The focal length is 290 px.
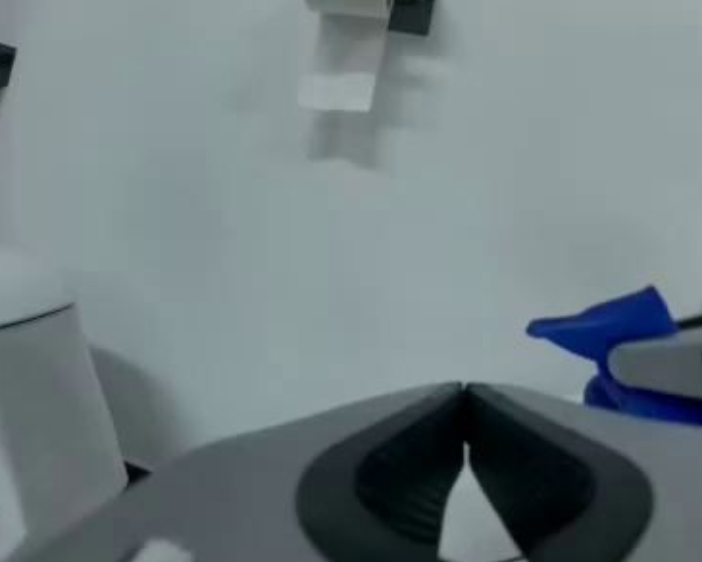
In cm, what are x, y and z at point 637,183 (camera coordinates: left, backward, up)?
(-48.5, -31.8, 16.2)

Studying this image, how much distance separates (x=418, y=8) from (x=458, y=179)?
28.2 centimetres

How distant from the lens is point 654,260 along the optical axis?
345mm

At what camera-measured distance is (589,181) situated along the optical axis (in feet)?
1.12

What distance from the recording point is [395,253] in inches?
16.92

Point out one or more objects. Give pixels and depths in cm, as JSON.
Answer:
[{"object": "white wall", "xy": [647, 114], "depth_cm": 27.7}]

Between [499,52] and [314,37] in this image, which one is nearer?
[499,52]

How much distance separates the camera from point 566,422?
64 millimetres

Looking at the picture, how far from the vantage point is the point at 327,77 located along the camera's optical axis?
33.7cm

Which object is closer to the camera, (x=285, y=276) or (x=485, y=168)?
(x=485, y=168)

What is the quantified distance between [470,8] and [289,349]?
2.045 ft

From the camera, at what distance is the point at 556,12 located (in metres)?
0.27

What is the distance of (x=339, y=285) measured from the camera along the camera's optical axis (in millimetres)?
457

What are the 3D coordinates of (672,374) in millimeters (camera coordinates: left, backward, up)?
(-142, -80, -53)

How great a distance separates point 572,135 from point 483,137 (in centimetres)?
15.6

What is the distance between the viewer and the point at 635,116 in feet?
0.94

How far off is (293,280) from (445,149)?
303 mm
